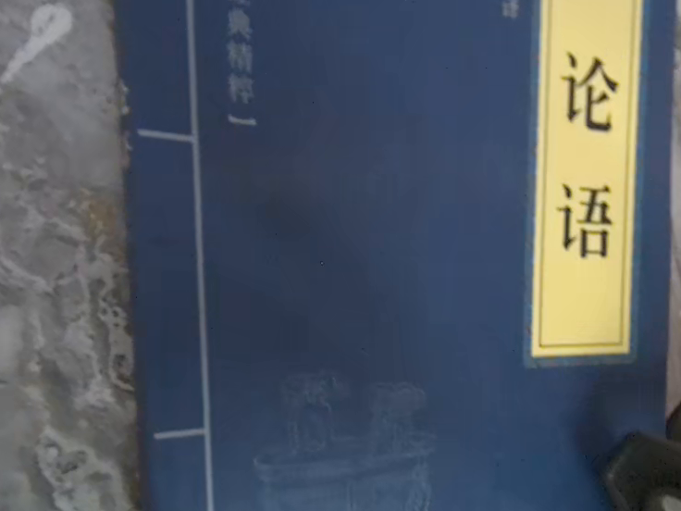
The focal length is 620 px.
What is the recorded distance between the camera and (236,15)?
0.131 metres

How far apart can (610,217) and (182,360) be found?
0.113 metres

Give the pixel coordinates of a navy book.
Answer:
[388, 298]

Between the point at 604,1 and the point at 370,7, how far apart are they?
6.5cm

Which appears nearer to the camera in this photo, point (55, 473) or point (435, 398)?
point (55, 473)

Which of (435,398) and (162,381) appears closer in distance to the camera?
(162,381)

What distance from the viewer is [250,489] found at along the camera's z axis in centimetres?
12.6

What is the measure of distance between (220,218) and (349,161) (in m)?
0.029

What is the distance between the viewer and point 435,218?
0.144m

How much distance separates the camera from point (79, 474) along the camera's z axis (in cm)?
11.8

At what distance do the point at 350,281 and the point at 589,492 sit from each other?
9.0cm

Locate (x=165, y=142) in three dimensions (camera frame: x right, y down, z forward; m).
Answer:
(-0.030, -0.018, 0.125)

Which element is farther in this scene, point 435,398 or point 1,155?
point 435,398

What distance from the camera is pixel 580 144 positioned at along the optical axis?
15.9 centimetres

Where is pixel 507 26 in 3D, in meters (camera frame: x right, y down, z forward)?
(0.040, -0.049, 0.153)

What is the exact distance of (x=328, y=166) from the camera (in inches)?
5.35

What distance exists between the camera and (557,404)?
0.155 m

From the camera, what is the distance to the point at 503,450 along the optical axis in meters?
0.149
